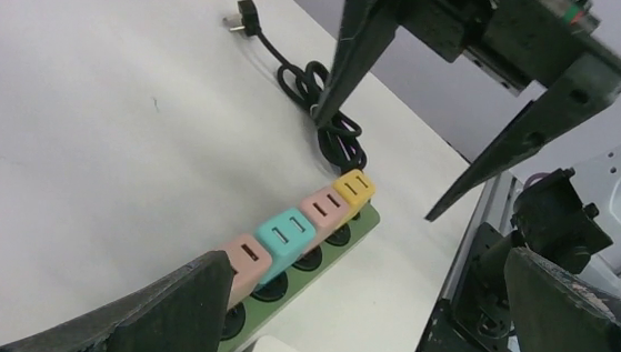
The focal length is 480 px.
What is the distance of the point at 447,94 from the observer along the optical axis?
0.76 m

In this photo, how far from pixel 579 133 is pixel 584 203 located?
346 millimetres

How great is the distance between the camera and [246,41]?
0.58 meters

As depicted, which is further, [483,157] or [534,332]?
[483,157]

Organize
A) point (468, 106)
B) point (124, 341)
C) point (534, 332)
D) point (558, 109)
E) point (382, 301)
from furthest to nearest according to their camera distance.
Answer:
point (468, 106) → point (382, 301) → point (558, 109) → point (534, 332) → point (124, 341)

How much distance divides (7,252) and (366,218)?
26.2 centimetres

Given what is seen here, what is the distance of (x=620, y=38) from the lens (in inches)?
24.64

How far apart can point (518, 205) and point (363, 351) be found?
0.22 m

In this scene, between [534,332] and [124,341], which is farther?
[534,332]

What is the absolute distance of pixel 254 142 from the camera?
46.7cm

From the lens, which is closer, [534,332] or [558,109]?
[534,332]

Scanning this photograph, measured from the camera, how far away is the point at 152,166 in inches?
15.15

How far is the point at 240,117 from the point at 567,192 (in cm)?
32.1

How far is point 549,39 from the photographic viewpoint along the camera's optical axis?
0.612ft

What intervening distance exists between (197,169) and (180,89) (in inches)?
3.80

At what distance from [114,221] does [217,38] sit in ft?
0.93

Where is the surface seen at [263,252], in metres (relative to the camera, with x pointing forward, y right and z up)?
(0.283, -0.026, -0.045)

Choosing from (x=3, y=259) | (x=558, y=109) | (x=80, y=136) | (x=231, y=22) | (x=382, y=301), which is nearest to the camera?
(x=558, y=109)

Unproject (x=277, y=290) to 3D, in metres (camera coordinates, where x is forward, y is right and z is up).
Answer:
(0.328, -0.022, -0.078)

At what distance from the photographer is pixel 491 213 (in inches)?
24.98

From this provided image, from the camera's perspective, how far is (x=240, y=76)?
1.733 feet

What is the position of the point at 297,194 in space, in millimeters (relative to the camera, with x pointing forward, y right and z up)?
(450, -11, -18)

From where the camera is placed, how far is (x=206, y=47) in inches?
20.78
